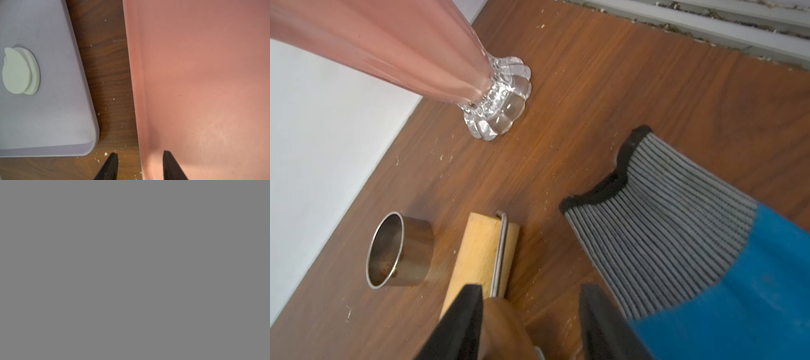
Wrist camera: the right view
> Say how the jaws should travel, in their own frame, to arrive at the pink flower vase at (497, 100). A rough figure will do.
0.02 meters to the left / 0.02 meters up / 0.18 meters forward
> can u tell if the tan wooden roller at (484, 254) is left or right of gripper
Left
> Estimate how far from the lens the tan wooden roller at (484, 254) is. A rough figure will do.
0.18 meters
